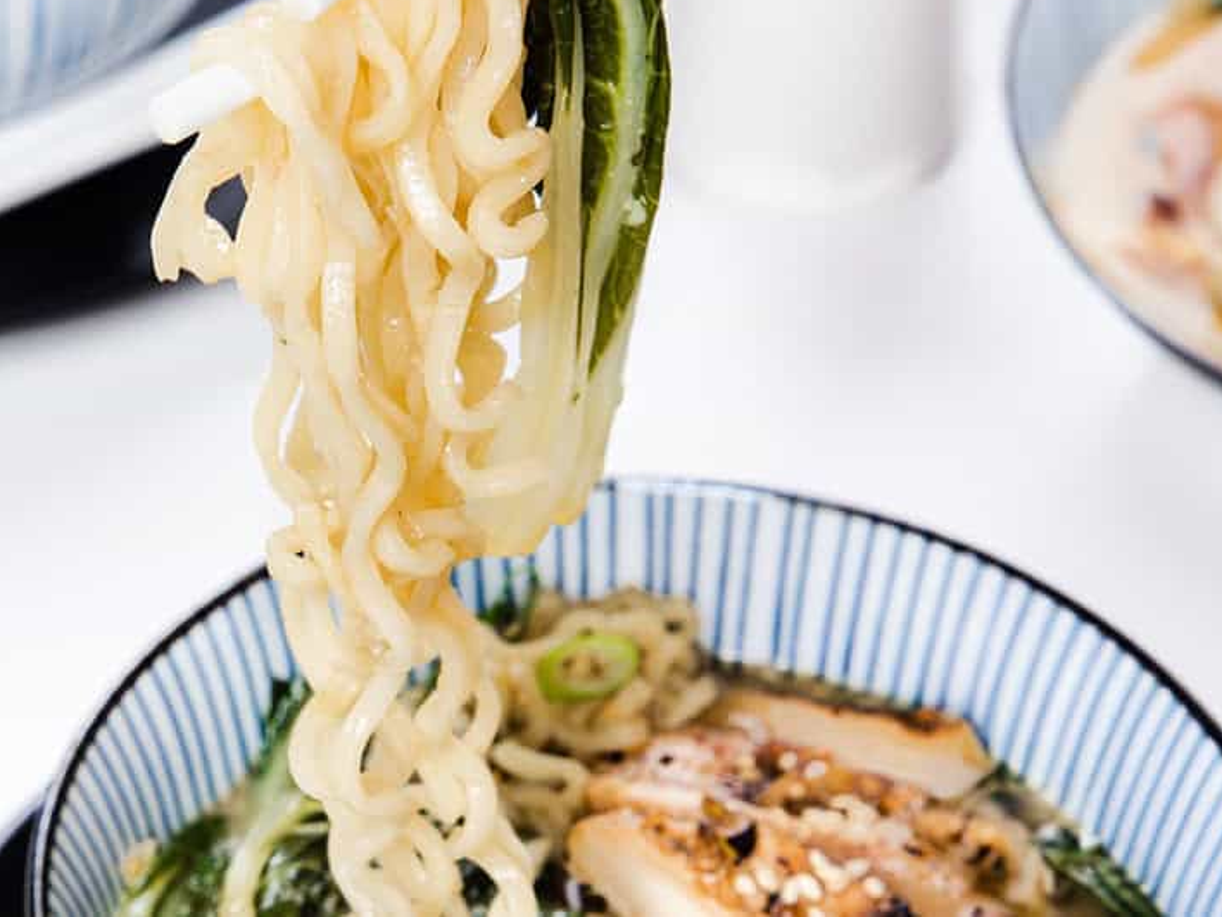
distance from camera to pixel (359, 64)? 40.8 centimetres.
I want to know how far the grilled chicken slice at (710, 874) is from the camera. 45.1 centimetres.
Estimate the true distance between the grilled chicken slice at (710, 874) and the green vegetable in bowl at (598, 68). 11.1 centimetres.
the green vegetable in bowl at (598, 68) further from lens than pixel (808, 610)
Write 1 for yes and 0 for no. 0
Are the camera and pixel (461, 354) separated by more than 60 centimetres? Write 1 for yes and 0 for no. 0
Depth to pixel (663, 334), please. 61.3 centimetres.
